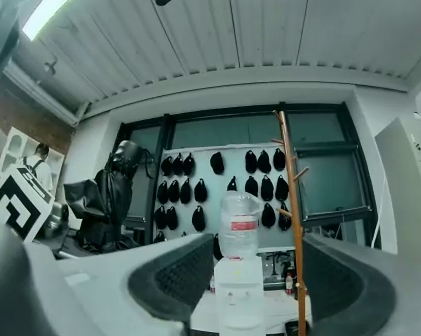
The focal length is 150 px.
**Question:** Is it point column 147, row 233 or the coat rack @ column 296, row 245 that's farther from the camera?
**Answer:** Point column 147, row 233, I'd say.

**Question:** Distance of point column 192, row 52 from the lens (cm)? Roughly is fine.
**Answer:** That's 151 cm.

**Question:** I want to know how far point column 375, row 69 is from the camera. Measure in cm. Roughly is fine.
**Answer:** Maybe 99 cm.

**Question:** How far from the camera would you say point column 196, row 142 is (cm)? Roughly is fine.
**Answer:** That's 208 cm.

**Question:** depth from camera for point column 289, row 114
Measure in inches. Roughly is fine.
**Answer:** Depth: 69 in.

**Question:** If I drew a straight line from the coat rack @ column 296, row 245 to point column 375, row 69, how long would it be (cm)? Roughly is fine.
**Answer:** It comes to 250 cm.

